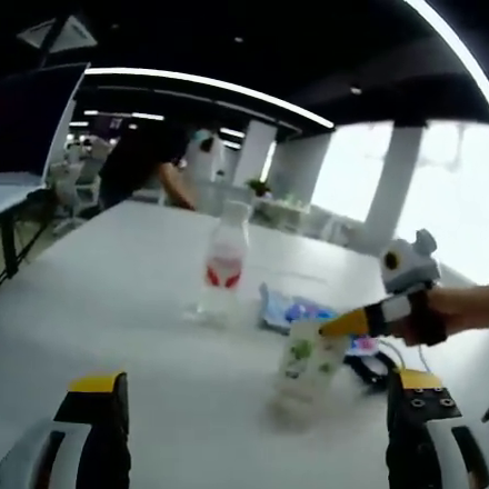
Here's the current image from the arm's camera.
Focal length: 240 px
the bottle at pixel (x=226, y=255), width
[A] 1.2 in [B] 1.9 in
B
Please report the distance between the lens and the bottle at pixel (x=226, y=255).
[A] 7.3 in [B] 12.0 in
B
